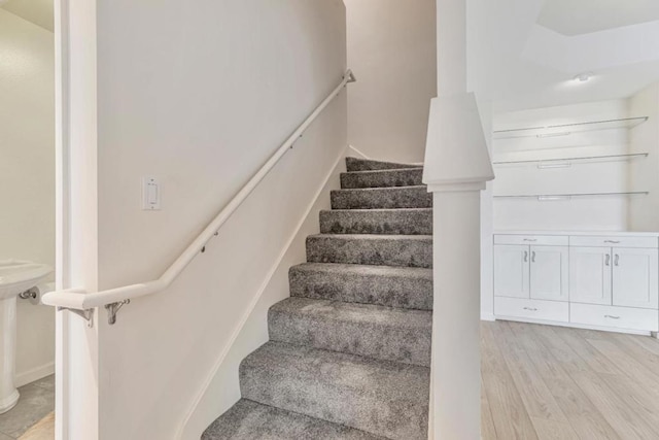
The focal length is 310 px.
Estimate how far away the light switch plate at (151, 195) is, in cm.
105.9
